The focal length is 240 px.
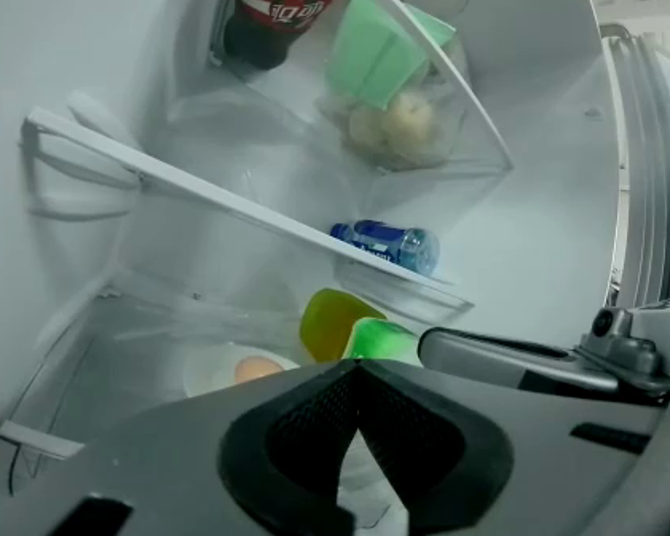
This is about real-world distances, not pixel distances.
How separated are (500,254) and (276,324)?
380 millimetres

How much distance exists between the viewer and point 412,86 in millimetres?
274

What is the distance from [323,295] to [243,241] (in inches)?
6.22

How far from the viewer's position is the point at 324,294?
0.399 metres

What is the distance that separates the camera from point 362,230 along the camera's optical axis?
1.238 feet

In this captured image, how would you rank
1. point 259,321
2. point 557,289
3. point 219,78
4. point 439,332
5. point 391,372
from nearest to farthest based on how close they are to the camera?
point 391,372 → point 439,332 → point 557,289 → point 219,78 → point 259,321

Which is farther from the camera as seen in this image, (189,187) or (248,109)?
(248,109)

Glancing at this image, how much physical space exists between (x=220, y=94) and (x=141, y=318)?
0.351 meters

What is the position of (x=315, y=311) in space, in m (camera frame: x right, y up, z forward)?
(-0.033, -0.072, 0.397)

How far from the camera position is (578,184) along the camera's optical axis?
19.8 cm

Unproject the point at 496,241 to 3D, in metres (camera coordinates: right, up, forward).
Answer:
(0.213, 0.032, 0.275)

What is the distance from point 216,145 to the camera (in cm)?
32.1

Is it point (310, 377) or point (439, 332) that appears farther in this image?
point (439, 332)

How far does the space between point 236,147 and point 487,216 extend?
388 millimetres

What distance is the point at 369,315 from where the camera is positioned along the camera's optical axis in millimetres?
338

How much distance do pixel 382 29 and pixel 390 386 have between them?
0.267 meters

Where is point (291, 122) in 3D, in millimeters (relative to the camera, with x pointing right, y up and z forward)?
(-79, 248, 367)

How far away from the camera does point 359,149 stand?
42.8cm

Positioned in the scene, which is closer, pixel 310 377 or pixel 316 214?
pixel 310 377

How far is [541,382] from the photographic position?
3.10 inches

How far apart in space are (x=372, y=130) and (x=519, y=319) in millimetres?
350

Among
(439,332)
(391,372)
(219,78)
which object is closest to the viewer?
(391,372)

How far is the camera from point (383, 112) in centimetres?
29.8
